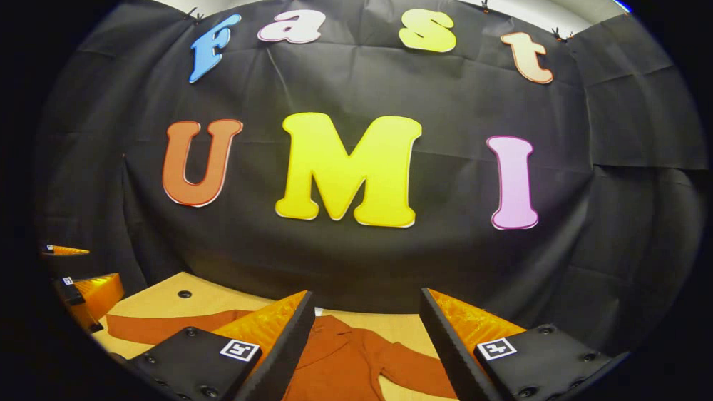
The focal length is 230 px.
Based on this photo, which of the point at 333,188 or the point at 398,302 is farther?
the point at 398,302

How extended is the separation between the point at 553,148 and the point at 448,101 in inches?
17.20

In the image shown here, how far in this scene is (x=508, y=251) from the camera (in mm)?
583

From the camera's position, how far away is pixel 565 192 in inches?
21.87

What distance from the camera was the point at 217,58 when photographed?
0.578m

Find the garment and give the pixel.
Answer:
(331, 378)

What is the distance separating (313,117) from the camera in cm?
57.2

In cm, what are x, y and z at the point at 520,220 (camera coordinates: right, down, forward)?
(49.6, 7.6, 56.8)

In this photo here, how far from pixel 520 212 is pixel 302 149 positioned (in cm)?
66.1

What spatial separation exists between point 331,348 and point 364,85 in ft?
2.632

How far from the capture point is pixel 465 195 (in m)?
0.571

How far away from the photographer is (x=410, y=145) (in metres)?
0.573

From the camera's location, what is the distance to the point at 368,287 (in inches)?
24.32

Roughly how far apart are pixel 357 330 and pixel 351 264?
0.733 ft

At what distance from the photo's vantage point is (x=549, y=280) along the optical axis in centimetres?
57.4

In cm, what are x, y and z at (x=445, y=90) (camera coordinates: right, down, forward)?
(26.9, -38.2, 59.3)
